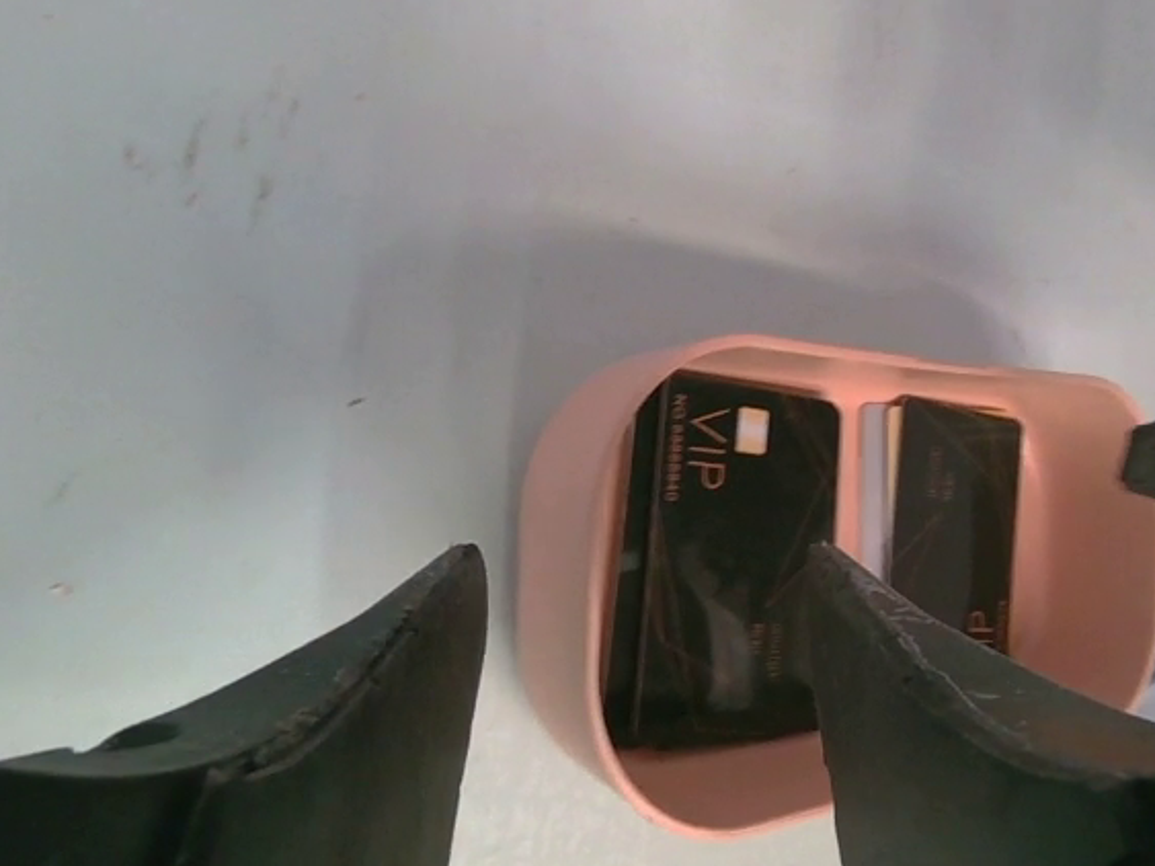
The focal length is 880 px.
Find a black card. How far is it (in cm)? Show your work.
Location: (729, 493)
Edge pixels: (707, 743), (741, 382)
Apparent size = sqrt((741 - 707)^2 + (743 - 382)^2) = 363 px
Actual size ≈ 8.7 cm
Distance = focal length * actual size / apparent size = 880 * 8.7 / 363 = 21.1 cm
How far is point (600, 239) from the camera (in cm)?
20.9
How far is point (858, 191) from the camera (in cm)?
25.3
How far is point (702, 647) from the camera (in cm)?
21.1
